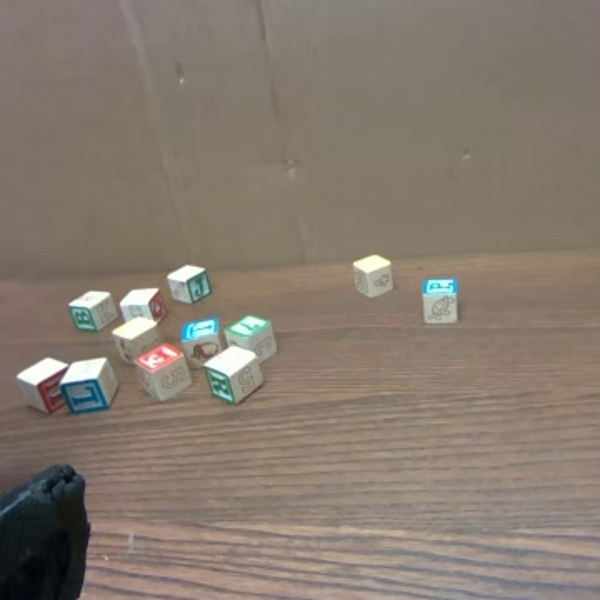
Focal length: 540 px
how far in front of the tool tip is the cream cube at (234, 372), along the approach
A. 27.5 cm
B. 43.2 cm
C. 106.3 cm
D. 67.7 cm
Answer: A
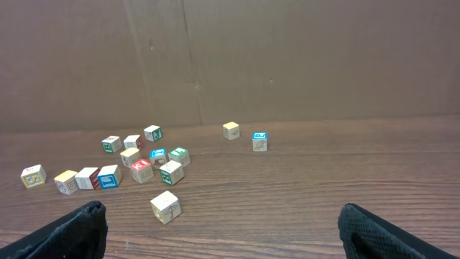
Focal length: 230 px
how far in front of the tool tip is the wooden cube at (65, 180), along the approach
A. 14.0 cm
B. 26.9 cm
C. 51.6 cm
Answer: B
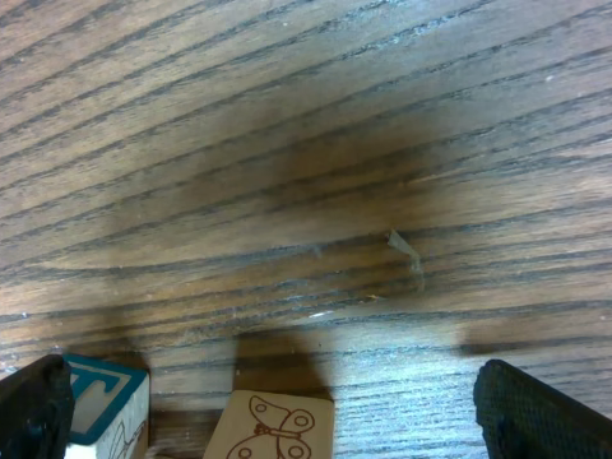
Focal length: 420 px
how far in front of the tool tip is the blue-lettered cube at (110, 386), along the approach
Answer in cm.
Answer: 1.2 cm
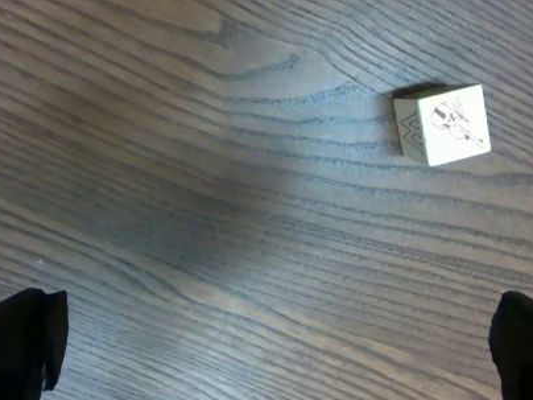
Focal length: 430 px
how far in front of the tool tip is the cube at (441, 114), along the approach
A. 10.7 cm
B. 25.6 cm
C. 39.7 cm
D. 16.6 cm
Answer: A
